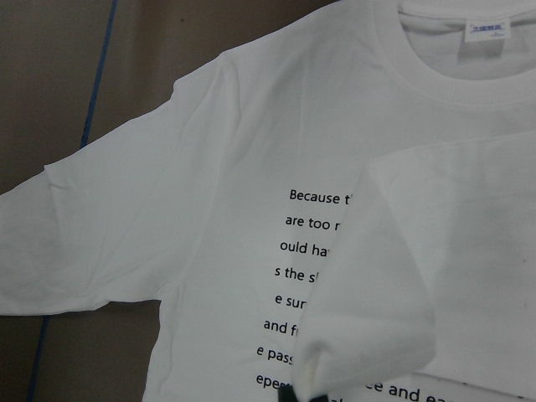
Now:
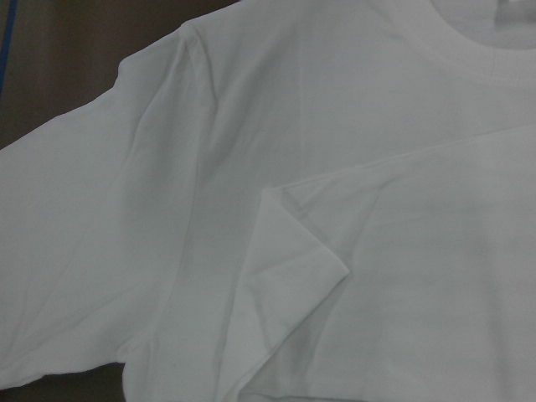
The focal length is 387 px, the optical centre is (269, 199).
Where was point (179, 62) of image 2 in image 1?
[217, 82]
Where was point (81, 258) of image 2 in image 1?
[139, 223]
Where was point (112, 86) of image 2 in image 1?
[169, 99]
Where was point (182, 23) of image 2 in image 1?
[220, 53]
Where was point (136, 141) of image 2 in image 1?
[183, 140]
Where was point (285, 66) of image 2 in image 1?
[292, 88]
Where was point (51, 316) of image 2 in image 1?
[117, 263]
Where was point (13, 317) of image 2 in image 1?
[93, 262]
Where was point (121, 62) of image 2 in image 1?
[175, 82]
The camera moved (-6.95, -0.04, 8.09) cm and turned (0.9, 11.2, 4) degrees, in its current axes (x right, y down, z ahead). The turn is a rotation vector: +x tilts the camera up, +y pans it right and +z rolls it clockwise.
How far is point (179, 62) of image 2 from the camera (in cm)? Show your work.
Match in image 1: (217, 82)
Lens distortion: small
Corrected for the turn = (217, 82) rotated by (-0.9, -11.2, -4) degrees = (129, 90)
Disparity in x = 129 − 179 = -50 px
Pixels from centre = 129 − 269 = -140 px
Depth = (focal length × move right − pixels from centre × move ahead) / disparity = (387 × (-6.95) − (-140) × 8.09) / (-50) = (-2689.65 − (-1132.6)) / (-50) = -1557.05 / (-50) = 31.1 cm
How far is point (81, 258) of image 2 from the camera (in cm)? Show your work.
Match in image 1: (139, 223)
Lens distortion: small
Corrected for the turn = (139, 223) rotated by (-0.9, -11.2, -4) degrees = (50, 244)
Disparity in x = 50 − 81 = -31 px
Pixels from centre = 50 − 269 = -219 px
Depth = (focal length × move right − pixels from centre × move ahead) / disparity = (387 × (-6.95) − (-219) × 8.09) / (-31) = (-2689.65 − (-1771.71)) / (-31) = -917.94 / (-31) = 29.6 cm
